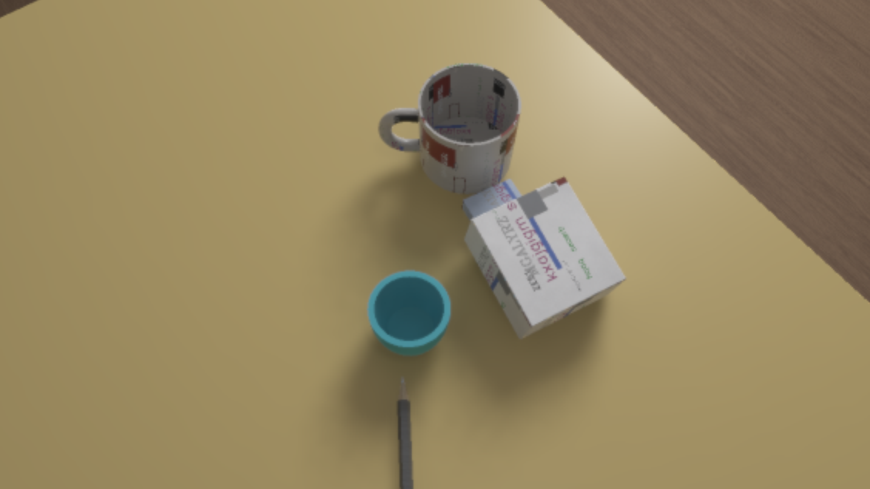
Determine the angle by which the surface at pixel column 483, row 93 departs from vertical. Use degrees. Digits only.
1
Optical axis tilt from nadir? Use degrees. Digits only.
29
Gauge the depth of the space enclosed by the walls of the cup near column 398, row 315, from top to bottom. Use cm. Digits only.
3
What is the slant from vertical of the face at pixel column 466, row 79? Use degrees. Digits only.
0
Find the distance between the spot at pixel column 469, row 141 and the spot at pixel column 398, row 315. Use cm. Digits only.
16
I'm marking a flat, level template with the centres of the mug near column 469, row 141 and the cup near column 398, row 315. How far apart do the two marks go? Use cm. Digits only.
15
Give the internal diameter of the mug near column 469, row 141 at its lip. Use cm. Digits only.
7
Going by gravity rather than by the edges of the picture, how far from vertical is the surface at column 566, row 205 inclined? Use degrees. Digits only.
80
